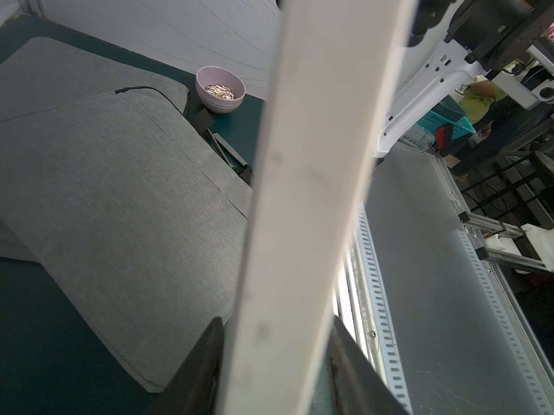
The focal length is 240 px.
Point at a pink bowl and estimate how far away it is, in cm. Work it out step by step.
Position in the image: (211, 75)
Opposite edges: (199, 69), (237, 107)
Span in the image = √((237 − 199)² + (107 − 69)²) = 54 px
Physical span ≈ 12.2 cm
Depth = focal length × physical span / span in the image = 240 × 12.2 / 54 = 54.2 cm
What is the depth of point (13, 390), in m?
0.244
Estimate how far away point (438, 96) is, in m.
0.383
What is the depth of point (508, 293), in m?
0.655
